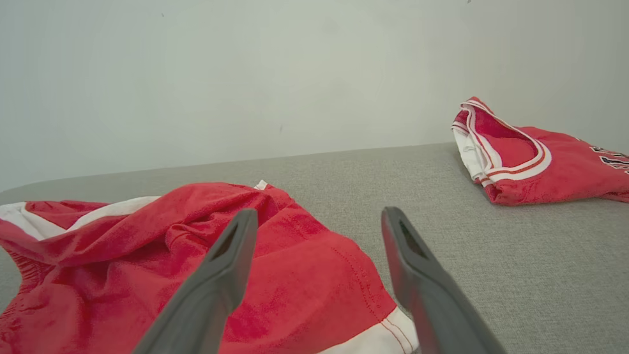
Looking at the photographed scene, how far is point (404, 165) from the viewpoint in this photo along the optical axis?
1.340 ft

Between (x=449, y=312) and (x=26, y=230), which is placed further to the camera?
(x=26, y=230)

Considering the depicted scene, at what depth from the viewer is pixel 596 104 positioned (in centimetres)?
59.0

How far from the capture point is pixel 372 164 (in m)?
0.425

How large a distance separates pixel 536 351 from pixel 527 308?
0.100 feet

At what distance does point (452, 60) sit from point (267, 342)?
0.588 m

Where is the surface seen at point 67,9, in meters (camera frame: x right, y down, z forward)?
(-0.479, -0.324, 0.615)

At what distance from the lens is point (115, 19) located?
2.015ft

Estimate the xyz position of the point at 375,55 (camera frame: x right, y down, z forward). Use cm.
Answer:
(11.6, -23.1, 59.4)

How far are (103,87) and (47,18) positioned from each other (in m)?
0.160

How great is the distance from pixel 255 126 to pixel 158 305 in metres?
0.505

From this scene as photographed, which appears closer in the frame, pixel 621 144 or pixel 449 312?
pixel 449 312

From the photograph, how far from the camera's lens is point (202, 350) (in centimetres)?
6.6

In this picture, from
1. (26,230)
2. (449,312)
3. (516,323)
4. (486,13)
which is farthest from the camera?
(486,13)

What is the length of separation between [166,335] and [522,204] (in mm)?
331

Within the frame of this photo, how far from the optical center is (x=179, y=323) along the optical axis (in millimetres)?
66

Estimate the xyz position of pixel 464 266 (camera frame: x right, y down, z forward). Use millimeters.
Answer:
(118, 71, 240)

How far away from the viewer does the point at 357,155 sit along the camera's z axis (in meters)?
0.464

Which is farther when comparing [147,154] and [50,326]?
[147,154]

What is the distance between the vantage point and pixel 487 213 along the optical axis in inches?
11.53

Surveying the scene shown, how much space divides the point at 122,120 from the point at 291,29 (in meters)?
0.419

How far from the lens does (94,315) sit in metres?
0.223

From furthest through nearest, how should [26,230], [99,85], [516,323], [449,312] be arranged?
[99,85] > [26,230] > [516,323] > [449,312]
